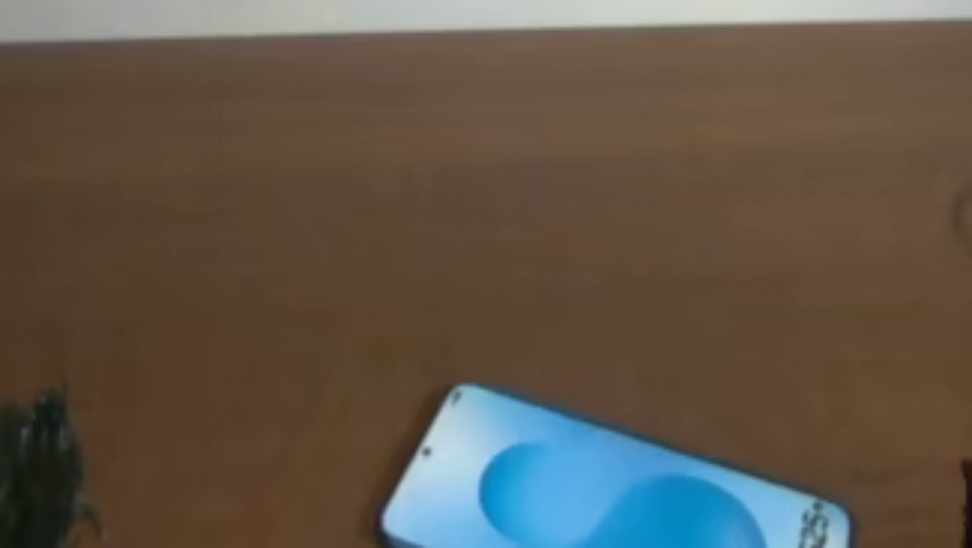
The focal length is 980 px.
What two moves in the plane normal to the approach direction would put the TCP in line with the phone?
[A] 40 mm left, 205 mm up [B] 40 mm left, 205 mm down [C] 40 mm right, 205 mm down [D] 40 mm right, 205 mm up
[C]
Say the depth of the phone.
[A] 572 mm [B] 337 mm [C] 972 mm
[B]
